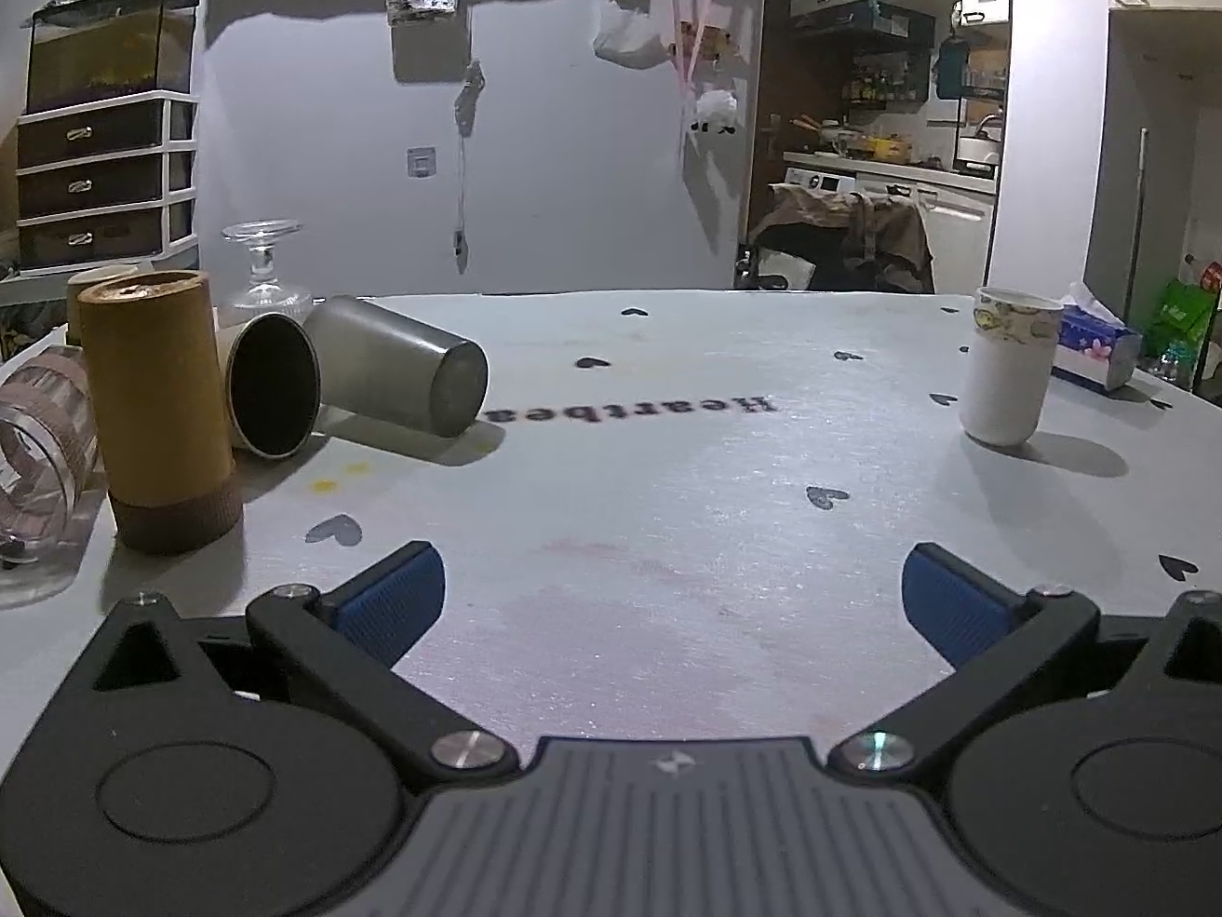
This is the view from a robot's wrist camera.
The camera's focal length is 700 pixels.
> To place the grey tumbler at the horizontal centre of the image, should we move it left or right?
right
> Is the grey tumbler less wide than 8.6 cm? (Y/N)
Y
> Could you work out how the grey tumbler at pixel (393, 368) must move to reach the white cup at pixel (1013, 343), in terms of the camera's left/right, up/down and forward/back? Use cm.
38.7 cm to the right, 1.8 cm up and 2.9 cm forward
